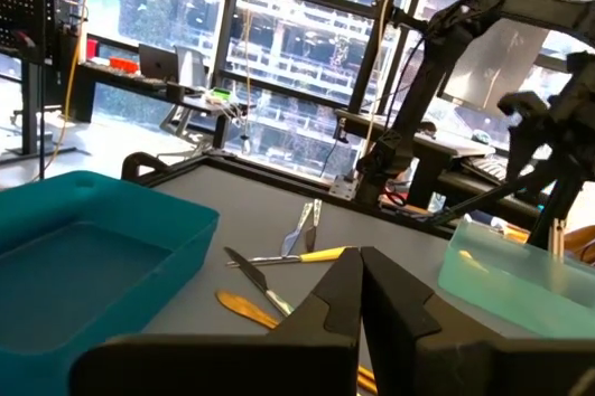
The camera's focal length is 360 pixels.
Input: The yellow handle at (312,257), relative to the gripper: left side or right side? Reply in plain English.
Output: Measured against the claw, the yellow handle at (312,257) lies left.
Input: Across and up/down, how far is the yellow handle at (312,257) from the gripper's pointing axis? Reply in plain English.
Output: In the tool frame, pointing the fingers straight at the yellow handle at (312,257) calls for a shift of 0.028 metres left and 0.204 metres down.
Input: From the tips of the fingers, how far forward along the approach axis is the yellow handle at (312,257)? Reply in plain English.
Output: The approach depth from the fingertips to the yellow handle at (312,257) is about 0.366 metres.
